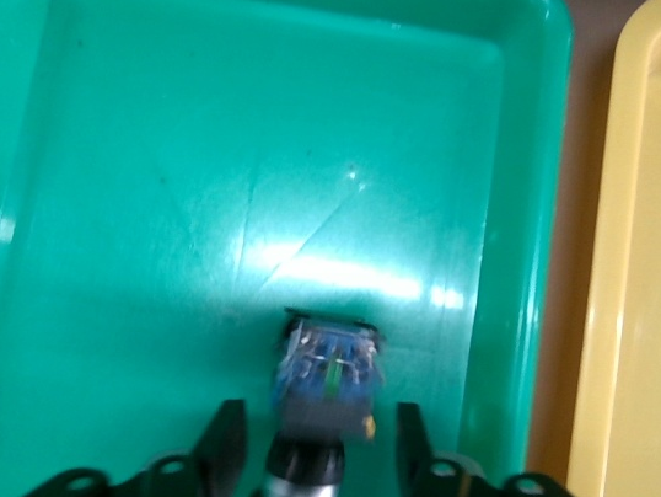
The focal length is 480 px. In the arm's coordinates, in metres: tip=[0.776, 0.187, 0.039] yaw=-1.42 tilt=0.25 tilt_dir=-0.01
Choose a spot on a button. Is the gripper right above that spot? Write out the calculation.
Button: at (326, 383)
Spot straight below the gripper: (323, 428)
Gap right in the picture ≈ 0.001 m
Gap up in the picture ≈ 0.016 m
Picture right, in the arm's axes = (cos(yaw), sin(yaw)) = (cos(-1.42), sin(-1.42)) = (0.150, -0.989)
Picture up, in the arm's axes = (-sin(yaw), cos(yaw)) = (0.989, 0.150)
Move = gap right · picture right + gap up · picture up = 0.001 · (0.150, -0.989) + 0.016 · (0.989, 0.150) = (0.016, 0.001) m
Target = tip + move = (0.776, 0.187) + (0.016, 0.001) = (0.792, 0.188) m
Length of the move = √(0.016² + 0.001²) = 0.016 m
Lined up (within 0.02 m)? 0.016 < 0.02, so yes
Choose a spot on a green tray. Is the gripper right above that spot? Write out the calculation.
Green tray: at (144, 144)
Spot straight below the gripper: (323, 428)
Gap right in the picture ≈ -0.080 m
Gap up in the picture ≈ 0.114 m
Picture right, in the arm's axes = (cos(yaw), sin(yaw)) = (cos(-1.42), sin(-1.42)) = (0.150, -0.989)
Picture up, in the arm's axes = (-sin(yaw), cos(yaw)) = (0.989, 0.150)
Move = gap right · picture right + gap up · picture up = -0.080 · (0.150, -0.989) + 0.114 · (0.989, 0.150) = (0.101, 0.096) m
Target = tip + move = (0.776, 0.187) + (0.101, 0.096) = (0.877, 0.283) m
Length of the move = √(0.101² + 0.096²) = 0.139 m
Lined up (within 0.02 m)? 0.139 ≥ 0.02, so no
